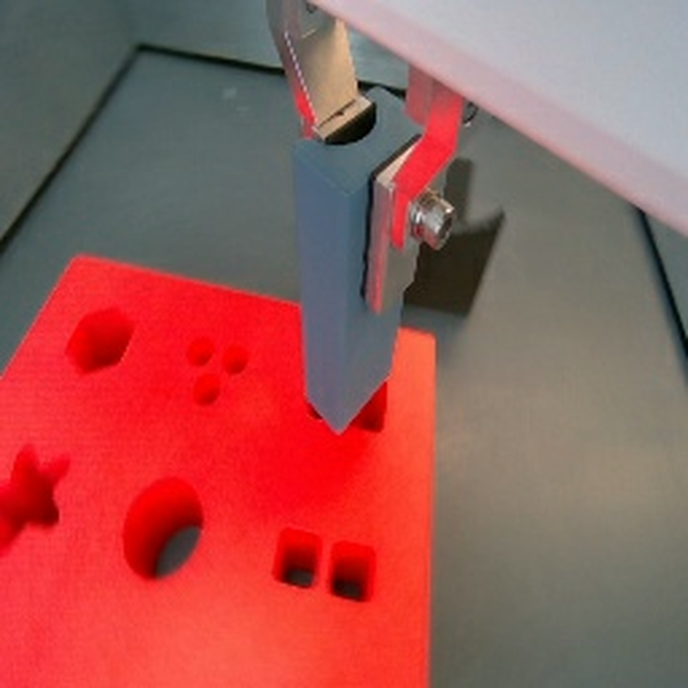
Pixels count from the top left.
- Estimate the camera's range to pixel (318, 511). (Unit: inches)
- 7.8 in
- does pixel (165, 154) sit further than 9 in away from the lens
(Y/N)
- Y
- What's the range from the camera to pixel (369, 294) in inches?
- 5.3 in
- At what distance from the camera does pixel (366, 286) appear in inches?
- 5.4 in
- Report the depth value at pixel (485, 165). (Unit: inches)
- 16.5 in
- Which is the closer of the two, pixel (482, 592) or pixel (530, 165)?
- pixel (482, 592)
